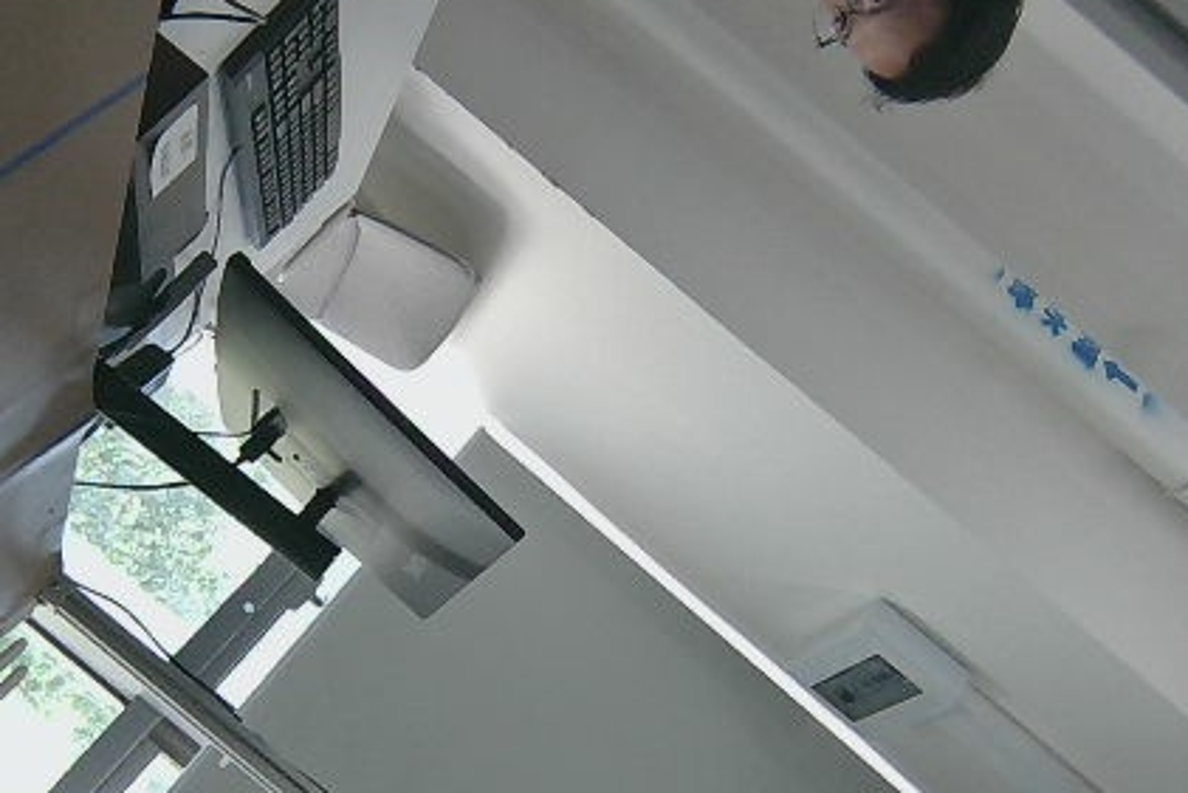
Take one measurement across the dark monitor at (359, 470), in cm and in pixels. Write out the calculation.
Real size: about 31.3 cm
Endpoints: (214, 329), (469, 577)
Size in pixels = sqrt((469 - 214)^2 + (577 - 329)^2) = 356 px
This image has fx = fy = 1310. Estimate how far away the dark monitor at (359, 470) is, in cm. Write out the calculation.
Distance from the camera = focal length * real size / size in pixels = 1310 * 31.3 / 356 = 115.2 cm
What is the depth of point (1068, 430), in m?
2.42
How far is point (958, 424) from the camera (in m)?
2.37
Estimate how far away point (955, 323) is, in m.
2.43
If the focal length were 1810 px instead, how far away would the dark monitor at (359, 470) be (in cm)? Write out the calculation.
Distance from the camera = focal length * real size / size in pixels = 1810 * 31.3 / 356 = 159.1 cm
